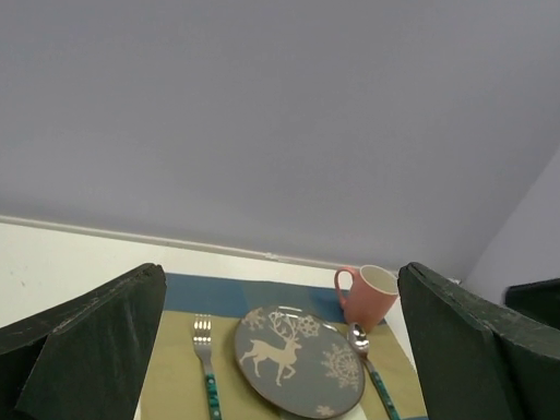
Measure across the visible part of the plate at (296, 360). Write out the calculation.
True span ≈ 21.0 cm
Opposite edges: (236, 329), (361, 397)
Apparent span = √((361 - 236)² + (397 - 329)²) = 142 px
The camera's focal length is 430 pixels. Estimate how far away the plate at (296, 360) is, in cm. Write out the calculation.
Distance from the camera = focal length × true span / apparent span = 430 × 21.0 / 142 = 63.6 cm
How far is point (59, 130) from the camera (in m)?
0.651
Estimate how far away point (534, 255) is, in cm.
96.2
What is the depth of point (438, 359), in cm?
11.3
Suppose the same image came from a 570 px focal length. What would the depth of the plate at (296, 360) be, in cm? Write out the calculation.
Distance from the camera = focal length × true span / apparent span = 570 × 21.0 / 142 = 84.3 cm
